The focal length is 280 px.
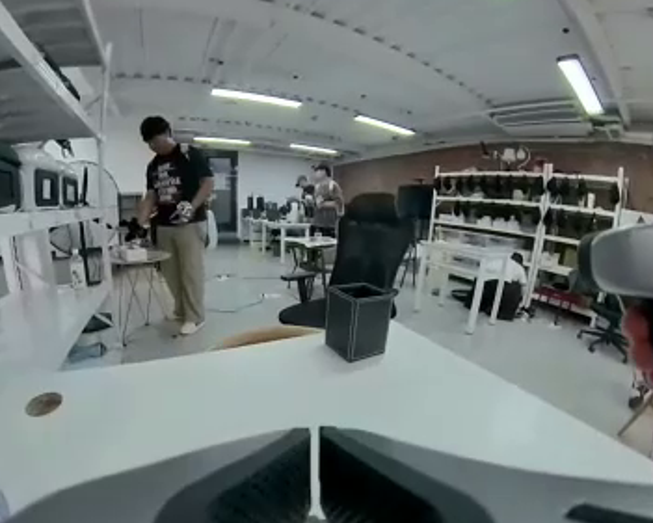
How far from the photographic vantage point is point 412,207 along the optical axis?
514.7cm

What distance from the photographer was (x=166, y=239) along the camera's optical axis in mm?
1991

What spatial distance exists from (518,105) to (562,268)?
86.17 inches

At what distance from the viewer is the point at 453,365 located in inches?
18.95

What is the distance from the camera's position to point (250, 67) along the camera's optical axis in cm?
315.0

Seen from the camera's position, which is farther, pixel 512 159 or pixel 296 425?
pixel 512 159

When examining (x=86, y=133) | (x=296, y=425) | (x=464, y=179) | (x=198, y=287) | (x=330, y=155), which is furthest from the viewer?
(x=330, y=155)

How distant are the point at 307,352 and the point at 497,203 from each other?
14.041 feet

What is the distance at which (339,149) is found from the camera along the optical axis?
17.602 ft

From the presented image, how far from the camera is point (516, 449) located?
275 millimetres

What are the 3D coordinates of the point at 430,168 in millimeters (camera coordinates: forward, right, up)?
(4878, 1858, 1683)

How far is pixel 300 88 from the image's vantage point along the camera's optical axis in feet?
12.482

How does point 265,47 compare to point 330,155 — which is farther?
point 330,155

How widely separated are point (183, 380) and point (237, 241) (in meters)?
5.419

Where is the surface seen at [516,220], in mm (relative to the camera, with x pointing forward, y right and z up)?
(3576, 2635, 617)

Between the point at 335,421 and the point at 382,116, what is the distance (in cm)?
534.9

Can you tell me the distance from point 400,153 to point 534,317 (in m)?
3.676

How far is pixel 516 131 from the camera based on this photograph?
3.653 metres

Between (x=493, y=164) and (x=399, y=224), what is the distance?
3.538 metres

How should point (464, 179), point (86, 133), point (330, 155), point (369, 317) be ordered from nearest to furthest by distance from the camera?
1. point (369, 317)
2. point (86, 133)
3. point (464, 179)
4. point (330, 155)

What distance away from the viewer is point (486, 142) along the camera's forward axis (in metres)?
4.200

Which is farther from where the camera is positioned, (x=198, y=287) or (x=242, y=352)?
(x=198, y=287)

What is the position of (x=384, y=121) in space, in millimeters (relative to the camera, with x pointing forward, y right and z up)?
(4189, 898, 2169)
